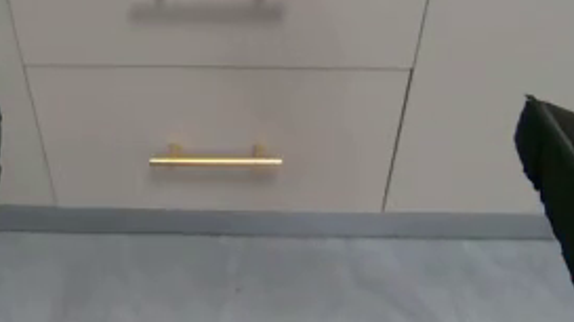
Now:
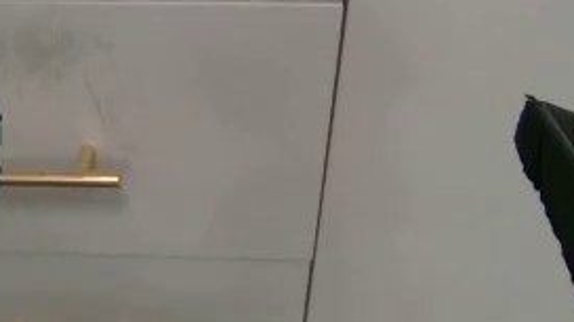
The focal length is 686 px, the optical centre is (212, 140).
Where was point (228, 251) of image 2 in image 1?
[349, 62]
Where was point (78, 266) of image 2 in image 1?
[237, 79]
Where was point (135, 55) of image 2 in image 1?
out of view
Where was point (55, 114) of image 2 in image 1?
out of view
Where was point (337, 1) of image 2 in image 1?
out of view
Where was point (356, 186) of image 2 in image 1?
out of view
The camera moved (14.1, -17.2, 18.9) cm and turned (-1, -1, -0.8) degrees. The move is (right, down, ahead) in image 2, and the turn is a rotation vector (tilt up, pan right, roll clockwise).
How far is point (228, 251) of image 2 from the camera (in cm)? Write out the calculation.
Same point in image 1: (349, 62)
Lens distortion: small
With the camera's turn undone = (349, 62) rotated by (1, 1, 0.8) degrees = (363, 52)
Disparity in y = 52 - 251 = -199 px
Pixels from centre = 52 - 140 = -88 px
Depth = (focal length * move down - pixels from centre * move ahead) / disparity = (686 * (-17.2) - (-88) * 18.9) / (-199) = (-11799.2 - (-1663.2)) / (-199) = -10136 / (-199) = 50.9 cm
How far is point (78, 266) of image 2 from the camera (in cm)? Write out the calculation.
Same point in image 1: (237, 79)
Lens distortion: small
With the camera's turn undone = (237, 79) rotated by (1, 1, 0.8) degrees = (250, 67)
Disparity in y = 67 - 266 = -199 px
Pixels from centre = 67 - 140 = -73 px
Depth = (focal length * move down - pixels from centre * move ahead) / disparity = (686 * (-17.2) - (-73) * 18.9) / (-199) = (-11799.2 - (-1379.7)) / (-199) = -10419.5 / (-199) = 52.4 cm
